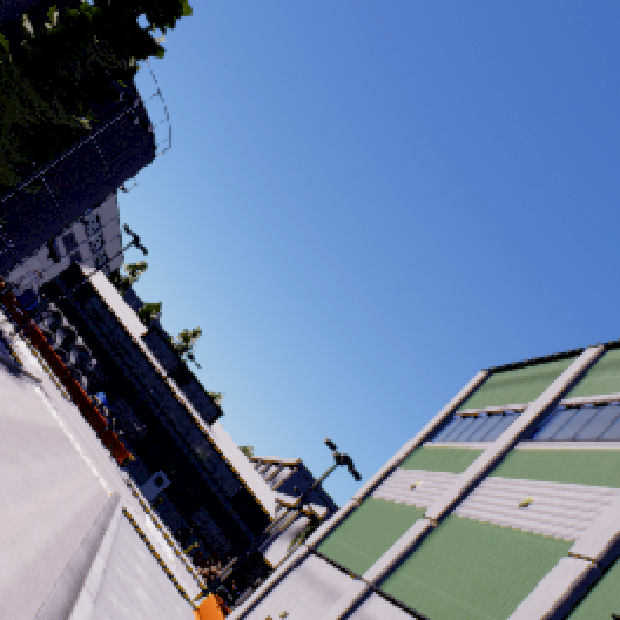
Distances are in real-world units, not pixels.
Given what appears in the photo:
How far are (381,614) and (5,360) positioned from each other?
1757 cm

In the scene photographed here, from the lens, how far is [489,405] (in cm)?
3012

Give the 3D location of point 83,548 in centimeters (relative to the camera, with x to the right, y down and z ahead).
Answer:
(-567, 561, 1928)

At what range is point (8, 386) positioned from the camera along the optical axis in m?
27.5

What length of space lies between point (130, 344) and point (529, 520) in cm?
5783

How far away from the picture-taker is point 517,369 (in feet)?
103

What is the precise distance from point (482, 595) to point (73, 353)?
54.9 metres

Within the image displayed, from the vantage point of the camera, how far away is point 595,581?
1593cm

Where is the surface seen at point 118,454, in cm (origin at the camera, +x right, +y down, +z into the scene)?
(-1627, 1147, 6437)

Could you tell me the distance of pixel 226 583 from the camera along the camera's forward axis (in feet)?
211

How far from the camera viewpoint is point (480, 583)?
19039 mm

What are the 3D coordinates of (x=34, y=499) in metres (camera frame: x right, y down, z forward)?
(-6.40, 4.20, 17.61)

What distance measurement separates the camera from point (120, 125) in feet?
114

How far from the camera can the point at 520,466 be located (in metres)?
23.1

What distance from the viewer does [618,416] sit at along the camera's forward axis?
2151 centimetres

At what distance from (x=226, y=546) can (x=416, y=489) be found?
158 ft

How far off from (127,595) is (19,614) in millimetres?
13099
